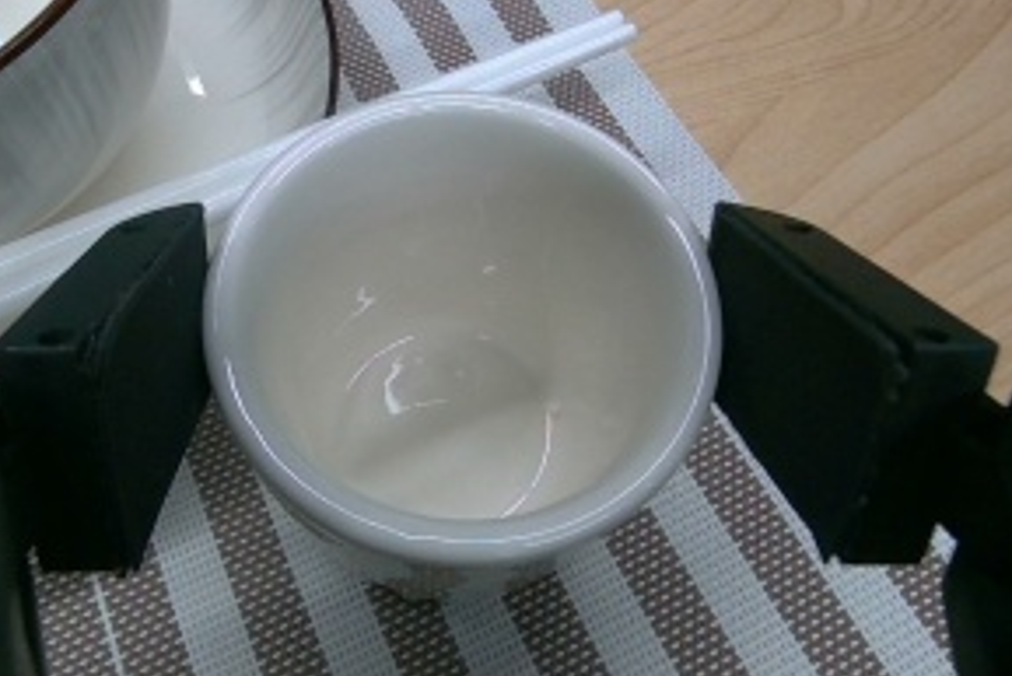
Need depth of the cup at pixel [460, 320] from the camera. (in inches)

Approximately 5.4 inches.

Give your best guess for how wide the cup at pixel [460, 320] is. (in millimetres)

63 millimetres, roughly.

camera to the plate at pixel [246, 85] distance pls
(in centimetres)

Close to 18.6 centimetres.

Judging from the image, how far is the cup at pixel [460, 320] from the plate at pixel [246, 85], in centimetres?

I get 8.8 centimetres.

